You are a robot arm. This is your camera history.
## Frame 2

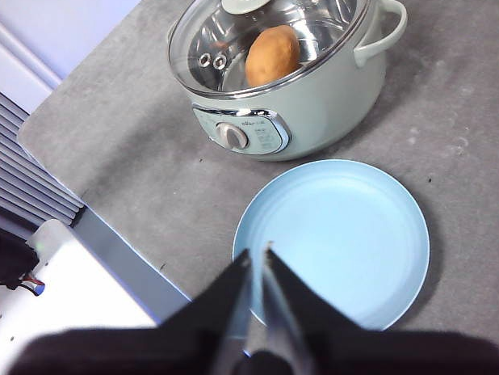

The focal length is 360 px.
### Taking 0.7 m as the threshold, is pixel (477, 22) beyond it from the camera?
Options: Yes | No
No

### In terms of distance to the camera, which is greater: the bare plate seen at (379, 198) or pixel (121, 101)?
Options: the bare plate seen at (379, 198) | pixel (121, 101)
pixel (121, 101)

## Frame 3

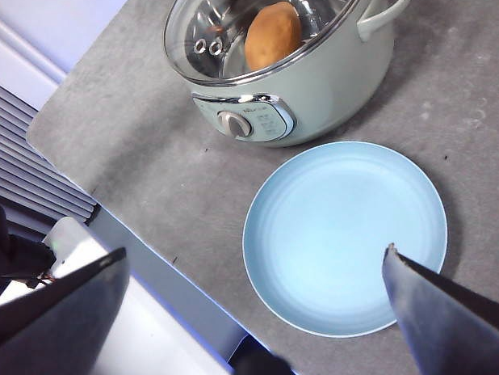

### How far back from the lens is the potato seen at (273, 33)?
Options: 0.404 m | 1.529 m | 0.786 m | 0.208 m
0.404 m

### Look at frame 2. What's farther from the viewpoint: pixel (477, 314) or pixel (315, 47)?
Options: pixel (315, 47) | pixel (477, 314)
pixel (315, 47)

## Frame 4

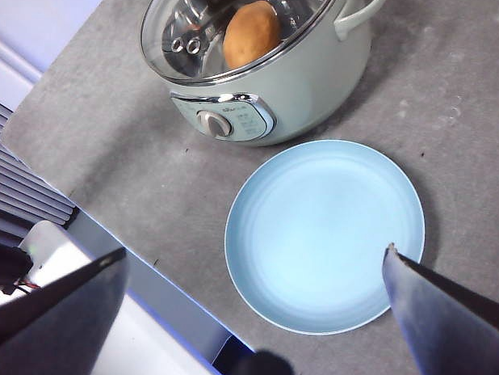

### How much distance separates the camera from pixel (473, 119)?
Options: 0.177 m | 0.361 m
0.361 m

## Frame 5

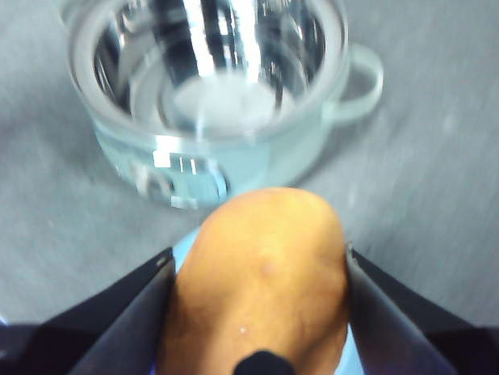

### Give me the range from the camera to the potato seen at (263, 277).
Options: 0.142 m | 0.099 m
0.099 m

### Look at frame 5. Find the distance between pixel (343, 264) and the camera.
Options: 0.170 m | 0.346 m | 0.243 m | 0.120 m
0.120 m

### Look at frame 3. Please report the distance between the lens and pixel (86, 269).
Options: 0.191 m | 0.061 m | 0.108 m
0.108 m

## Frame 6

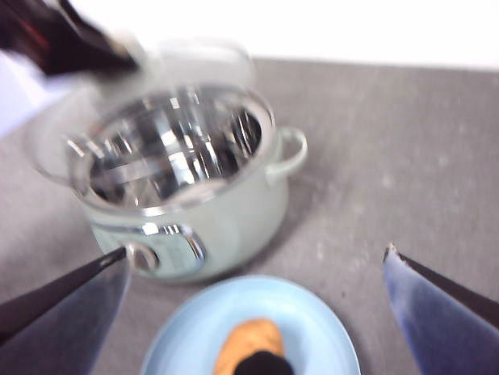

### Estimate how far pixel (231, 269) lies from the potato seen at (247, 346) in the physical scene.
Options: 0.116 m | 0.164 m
0.116 m

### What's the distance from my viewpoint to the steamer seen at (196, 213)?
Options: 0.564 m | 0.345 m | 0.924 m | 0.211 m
0.345 m

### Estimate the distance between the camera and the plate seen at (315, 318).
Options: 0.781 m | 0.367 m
0.367 m

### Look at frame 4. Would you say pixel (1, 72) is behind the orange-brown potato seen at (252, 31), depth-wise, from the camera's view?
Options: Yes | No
Yes

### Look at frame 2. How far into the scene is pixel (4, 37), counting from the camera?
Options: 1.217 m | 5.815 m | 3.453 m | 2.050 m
1.217 m

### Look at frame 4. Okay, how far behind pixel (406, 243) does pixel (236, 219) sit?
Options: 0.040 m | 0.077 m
0.077 m

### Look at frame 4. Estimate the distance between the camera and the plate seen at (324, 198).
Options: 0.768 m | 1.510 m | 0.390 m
0.390 m

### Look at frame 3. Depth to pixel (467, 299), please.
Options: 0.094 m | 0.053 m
0.094 m

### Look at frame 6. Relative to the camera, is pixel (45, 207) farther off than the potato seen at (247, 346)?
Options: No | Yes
Yes

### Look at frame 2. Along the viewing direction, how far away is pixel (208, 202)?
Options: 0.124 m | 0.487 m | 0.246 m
0.487 m

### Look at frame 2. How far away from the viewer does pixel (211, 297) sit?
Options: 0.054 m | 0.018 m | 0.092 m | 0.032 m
0.092 m

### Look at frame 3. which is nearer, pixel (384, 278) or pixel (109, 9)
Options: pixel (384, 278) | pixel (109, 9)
pixel (384, 278)

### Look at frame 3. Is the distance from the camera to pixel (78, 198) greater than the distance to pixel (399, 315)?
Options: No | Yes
Yes

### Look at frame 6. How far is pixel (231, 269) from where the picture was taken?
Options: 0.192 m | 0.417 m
0.417 m

